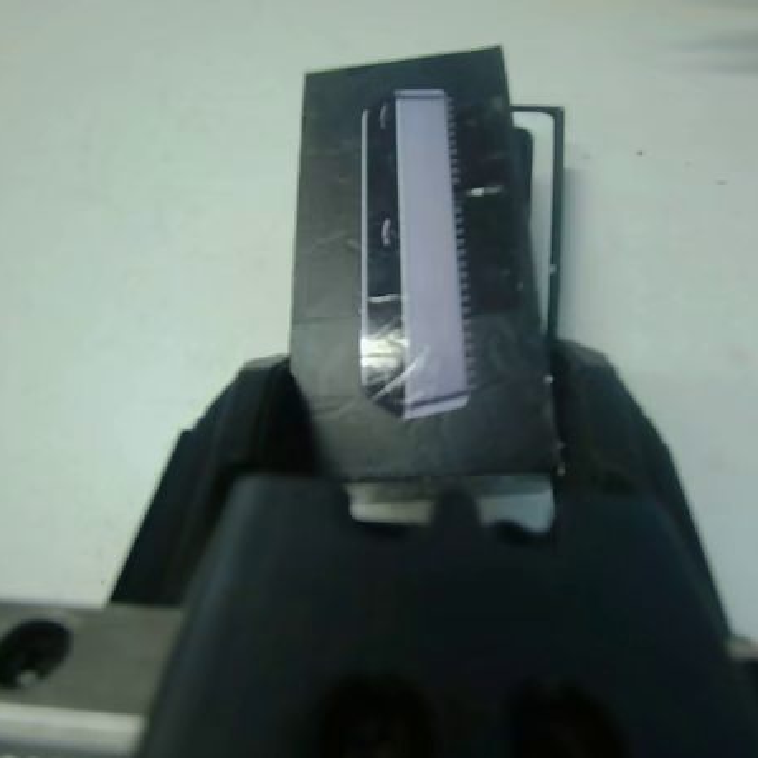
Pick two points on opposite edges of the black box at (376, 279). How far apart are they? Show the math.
True size ~ 5.1 cm
Edges: (294, 290), (528, 259)
Size in pixels = sqrt((528 - 294)**2 + (290 - 259)**2) = 236 px
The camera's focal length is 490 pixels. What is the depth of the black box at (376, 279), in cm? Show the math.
Depth = focal length * true size / size in pixels = 490 * 5.1 / 236 = 10.6 cm
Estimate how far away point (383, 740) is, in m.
0.041
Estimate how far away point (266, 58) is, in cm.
24.4
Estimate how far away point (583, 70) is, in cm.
21.8
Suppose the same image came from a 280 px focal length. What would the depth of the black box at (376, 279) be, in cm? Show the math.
Depth = focal length * true size / size in pixels = 280 * 5.1 / 236 = 6.1 cm
